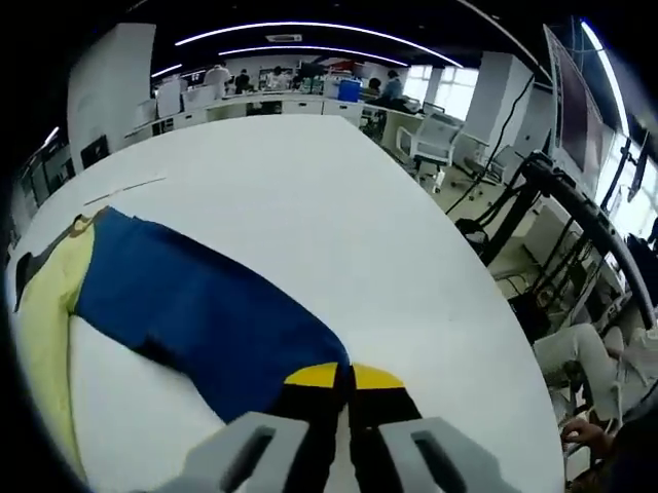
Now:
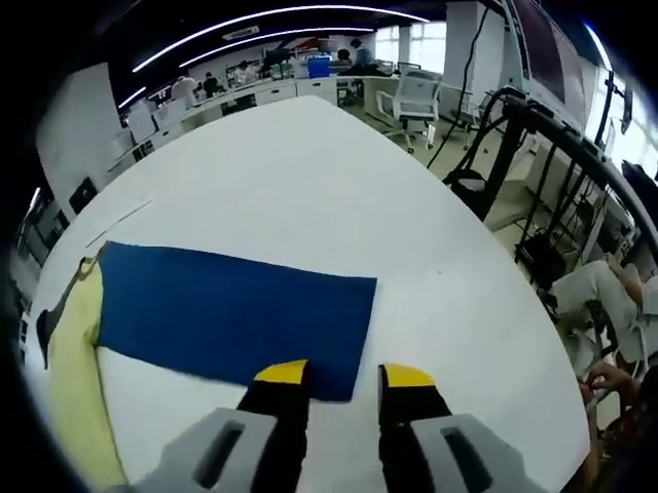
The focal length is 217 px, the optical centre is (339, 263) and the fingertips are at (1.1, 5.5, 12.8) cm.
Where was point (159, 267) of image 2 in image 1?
[154, 248]
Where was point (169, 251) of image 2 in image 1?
[167, 232]
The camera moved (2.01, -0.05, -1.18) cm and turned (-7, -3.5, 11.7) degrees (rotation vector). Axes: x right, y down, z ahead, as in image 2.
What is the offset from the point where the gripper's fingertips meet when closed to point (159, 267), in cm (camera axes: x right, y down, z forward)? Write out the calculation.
Match in image 1: (154, 248)
Lens distortion: too large to triangulate
Estimated depth ≈ 18.2 cm
Right of the camera ≈ -20.3 cm
Down from the camera ≈ 0.4 cm
From the fingertips = (right, down, depth) - fingertips = (-20.3, 0.4, 18.2) - (1.1, 5.5, 12.8) = (-21.4, -5.1, 5.4) cm
If I closed now, would that point be between the fingertips? no
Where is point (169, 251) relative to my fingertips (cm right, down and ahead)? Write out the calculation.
Match in image 1: (167, 232)
Lens distortion: too large to triangulate
Estimated depth ≈ 19.5 cm
Right of the camera ≈ -19.9 cm
Down from the camera ≈ -1.5 cm
From the fingertips = (right, down, depth) - fingertips = (-19.9, -1.5, 19.5) - (1.1, 5.5, 12.8) = (-21.0, -7.0, 6.7) cm
If I closed now, would that point be between the fingertips? no
